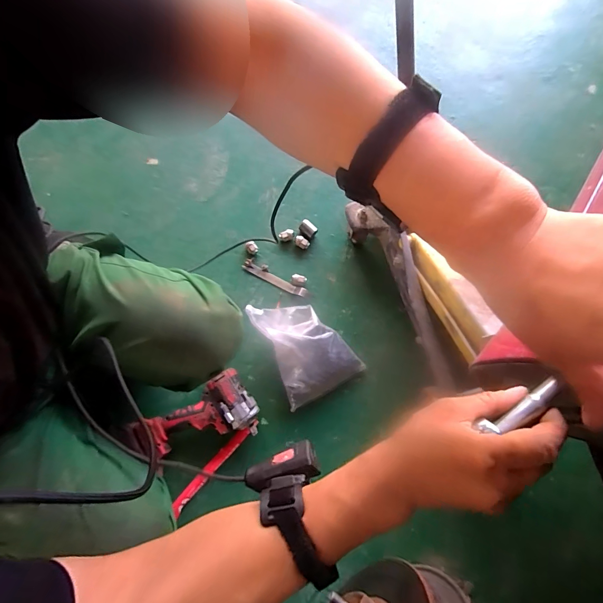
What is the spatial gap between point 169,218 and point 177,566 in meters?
0.72

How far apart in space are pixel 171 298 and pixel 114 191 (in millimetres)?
539

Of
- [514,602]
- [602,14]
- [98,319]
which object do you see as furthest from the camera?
[602,14]

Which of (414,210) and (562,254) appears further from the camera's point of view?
(414,210)

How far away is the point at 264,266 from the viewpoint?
80.9cm

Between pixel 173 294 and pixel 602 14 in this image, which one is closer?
pixel 173 294

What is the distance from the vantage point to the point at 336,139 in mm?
228

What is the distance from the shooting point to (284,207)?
2.759ft

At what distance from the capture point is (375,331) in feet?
2.62

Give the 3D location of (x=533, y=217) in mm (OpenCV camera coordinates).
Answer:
(132, -48, 200)

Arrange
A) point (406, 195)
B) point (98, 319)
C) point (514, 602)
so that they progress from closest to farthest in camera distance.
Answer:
point (406, 195) → point (98, 319) → point (514, 602)

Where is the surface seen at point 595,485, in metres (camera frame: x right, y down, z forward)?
(0.641, 0.400, 0.767)

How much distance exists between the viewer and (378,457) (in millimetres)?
291

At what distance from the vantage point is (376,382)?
761 mm

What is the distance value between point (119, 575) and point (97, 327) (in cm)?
28.0

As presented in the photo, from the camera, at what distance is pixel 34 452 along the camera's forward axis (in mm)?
427

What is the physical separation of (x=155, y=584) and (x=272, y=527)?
9.1 cm

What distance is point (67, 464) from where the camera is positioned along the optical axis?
425 millimetres

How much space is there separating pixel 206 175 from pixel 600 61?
46.56 inches

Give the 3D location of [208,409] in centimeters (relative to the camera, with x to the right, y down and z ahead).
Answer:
(-17.9, 20.8, 68.0)

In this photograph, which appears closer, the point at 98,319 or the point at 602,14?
the point at 98,319

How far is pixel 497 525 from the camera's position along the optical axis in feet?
2.45

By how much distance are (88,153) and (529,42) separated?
4.229ft
